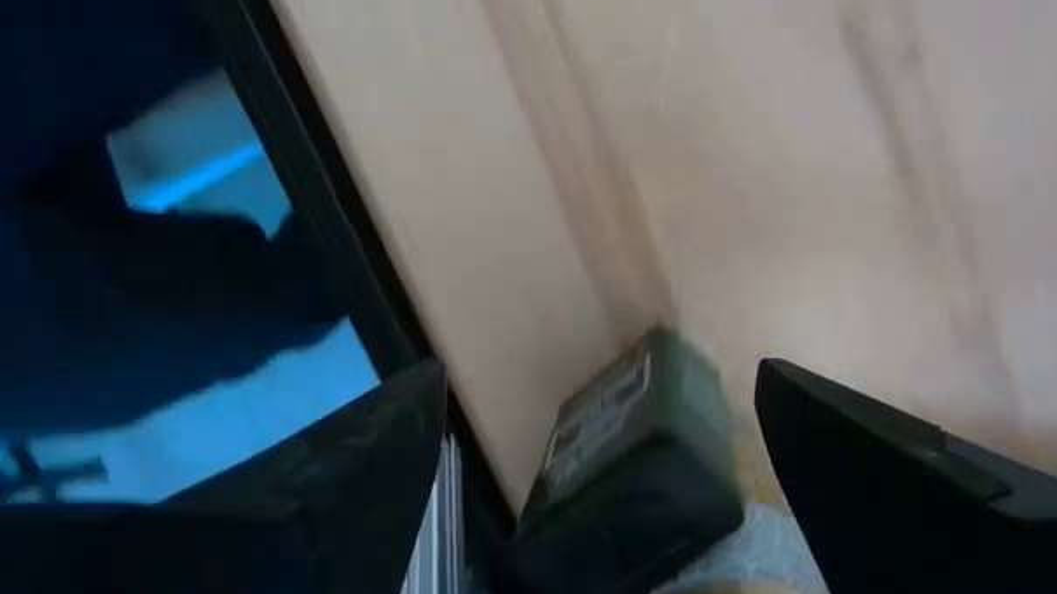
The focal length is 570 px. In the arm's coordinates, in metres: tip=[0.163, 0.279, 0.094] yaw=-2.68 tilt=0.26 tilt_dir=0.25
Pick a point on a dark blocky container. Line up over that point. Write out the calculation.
Dark blocky container: at (633, 448)
Spot straight below the gripper: (655, 259)
Offset right in the image ~ 0.003 m
Offset up in the image ~ -0.027 m
Image right, in the arm's axes = (cos(yaw), sin(yaw)) = (cos(-2.68), sin(-2.68)) = (-0.895, -0.445)
Image up, in the arm's axes = (-sin(yaw), cos(yaw)) = (0.445, -0.895)
Move = offset right * image right + offset up * image up = 0.003 * (-0.895, -0.445) + (-0.027) * (0.445, -0.895) = (-0.015, 0.023) m
Goal = tip + move = (0.163, 0.279) + (-0.015, 0.023) = (0.148, 0.302) m
Distance to move = sqrt((-0.015)**2 + 0.023**2) = 0.027 m
Lined up to begin with (within 0.02 m)? 0.027 >= 0.02, so no
